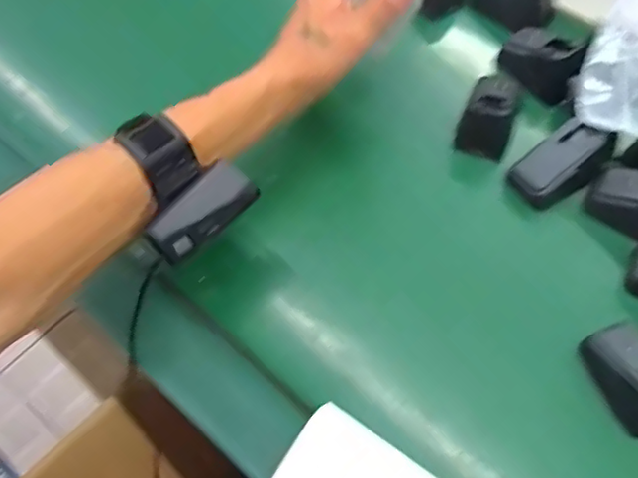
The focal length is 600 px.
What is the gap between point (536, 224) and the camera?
1.483 ft

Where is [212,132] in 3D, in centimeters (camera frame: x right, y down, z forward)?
(-6.9, -6.9, 39.1)

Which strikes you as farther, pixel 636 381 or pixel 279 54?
pixel 279 54

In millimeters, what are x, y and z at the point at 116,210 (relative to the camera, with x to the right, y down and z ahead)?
(-120, -17, 357)

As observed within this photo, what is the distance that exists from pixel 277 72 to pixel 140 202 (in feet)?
0.417

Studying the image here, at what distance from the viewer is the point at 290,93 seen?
412 millimetres

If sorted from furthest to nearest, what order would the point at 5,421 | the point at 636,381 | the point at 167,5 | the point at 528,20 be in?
the point at 167,5, the point at 5,421, the point at 528,20, the point at 636,381

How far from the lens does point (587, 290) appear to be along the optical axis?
0.430m

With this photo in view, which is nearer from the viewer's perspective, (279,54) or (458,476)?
(458,476)

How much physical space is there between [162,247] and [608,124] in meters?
0.314

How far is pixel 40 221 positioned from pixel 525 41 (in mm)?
384

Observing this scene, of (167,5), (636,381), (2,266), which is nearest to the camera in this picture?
(2,266)

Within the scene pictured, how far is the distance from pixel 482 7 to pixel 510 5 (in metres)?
0.030

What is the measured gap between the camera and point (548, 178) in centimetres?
43.6

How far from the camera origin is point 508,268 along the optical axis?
0.457 meters

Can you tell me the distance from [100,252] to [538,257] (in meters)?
0.311

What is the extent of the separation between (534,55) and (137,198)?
330 millimetres

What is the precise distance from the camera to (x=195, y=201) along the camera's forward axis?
1.187 feet

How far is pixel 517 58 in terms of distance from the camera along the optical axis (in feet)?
1.602

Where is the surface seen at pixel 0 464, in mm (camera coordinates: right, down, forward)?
(-428, 304, 803)

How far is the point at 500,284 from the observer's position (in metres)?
0.458

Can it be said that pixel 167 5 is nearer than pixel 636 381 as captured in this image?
No

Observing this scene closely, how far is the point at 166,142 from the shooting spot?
0.372m
